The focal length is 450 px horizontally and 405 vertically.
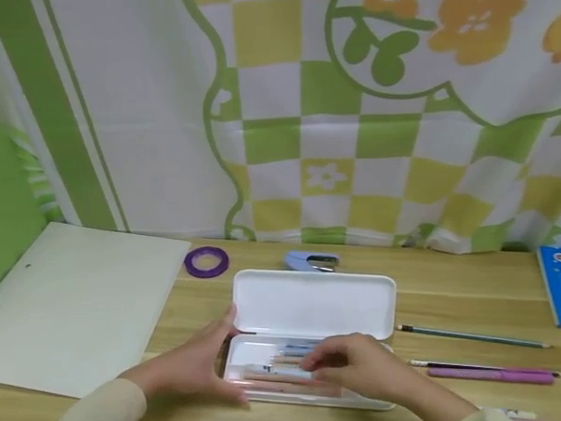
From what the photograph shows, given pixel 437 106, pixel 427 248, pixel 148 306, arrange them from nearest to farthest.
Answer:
1. pixel 437 106
2. pixel 148 306
3. pixel 427 248

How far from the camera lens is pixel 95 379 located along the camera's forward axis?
1.801 feet

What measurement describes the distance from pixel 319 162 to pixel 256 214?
13.7cm

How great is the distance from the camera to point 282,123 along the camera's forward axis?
58.4cm

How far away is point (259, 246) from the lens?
2.446ft

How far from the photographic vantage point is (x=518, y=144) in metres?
0.56

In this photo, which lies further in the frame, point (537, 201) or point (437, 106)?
point (537, 201)

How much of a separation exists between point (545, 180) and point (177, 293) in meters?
0.54

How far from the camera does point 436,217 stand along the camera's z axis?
674 mm

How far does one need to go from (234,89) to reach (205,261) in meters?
0.28

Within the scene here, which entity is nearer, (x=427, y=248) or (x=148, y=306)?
(x=148, y=306)

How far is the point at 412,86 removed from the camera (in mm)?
541

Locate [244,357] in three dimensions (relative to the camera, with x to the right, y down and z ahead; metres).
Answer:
(-0.045, 0.202, 0.537)

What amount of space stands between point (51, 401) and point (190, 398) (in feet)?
0.62

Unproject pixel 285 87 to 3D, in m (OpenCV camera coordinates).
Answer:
(0.004, -0.159, 0.552)

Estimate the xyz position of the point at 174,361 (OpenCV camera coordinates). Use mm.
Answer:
(-114, 180, 458)

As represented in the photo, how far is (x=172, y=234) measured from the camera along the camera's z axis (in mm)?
739

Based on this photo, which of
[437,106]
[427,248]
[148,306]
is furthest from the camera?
[427,248]

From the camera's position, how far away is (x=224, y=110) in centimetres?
56.6

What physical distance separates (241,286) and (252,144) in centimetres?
20.6

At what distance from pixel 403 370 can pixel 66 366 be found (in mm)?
422

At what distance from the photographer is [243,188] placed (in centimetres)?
65.3

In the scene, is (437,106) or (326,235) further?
(326,235)
